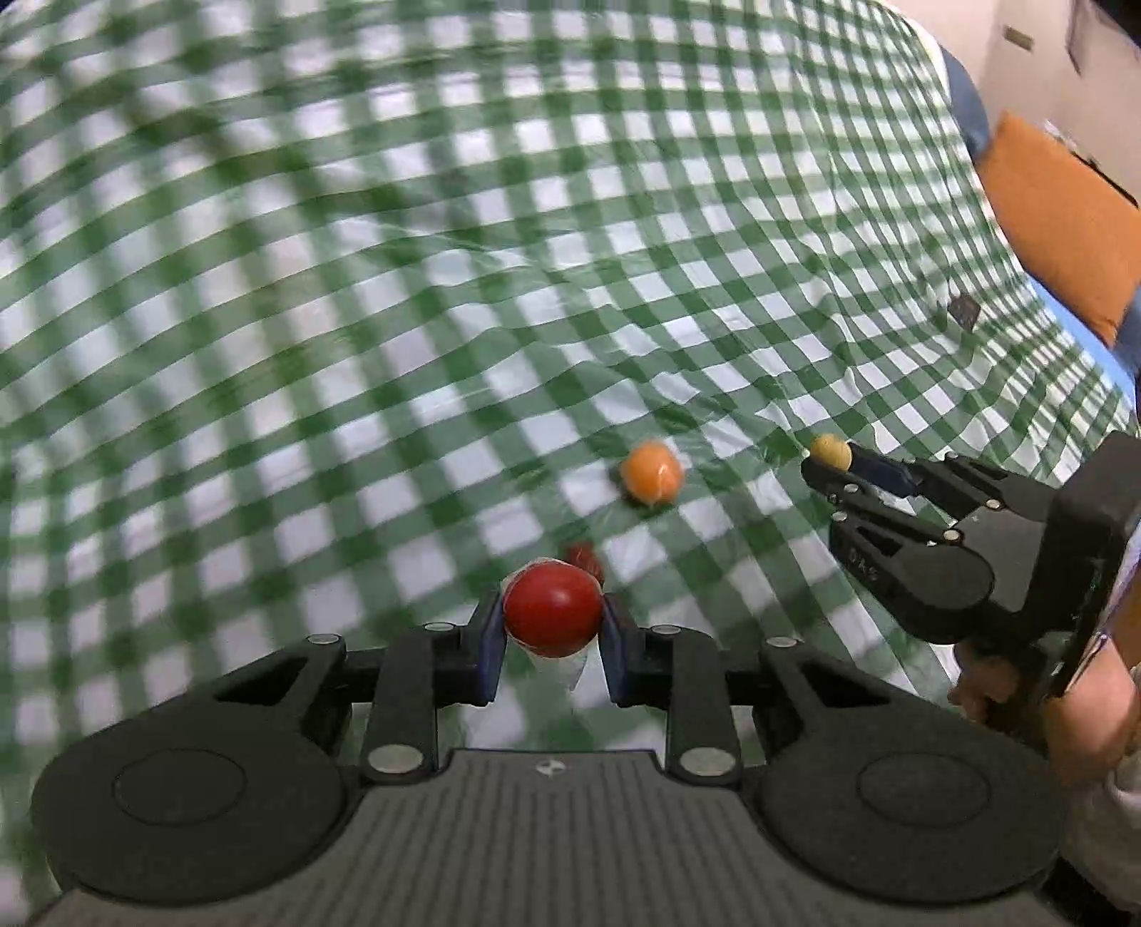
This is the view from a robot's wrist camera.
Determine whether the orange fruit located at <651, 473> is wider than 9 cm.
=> no
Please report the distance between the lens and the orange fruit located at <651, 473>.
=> 33 cm
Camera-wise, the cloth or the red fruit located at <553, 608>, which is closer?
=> the red fruit
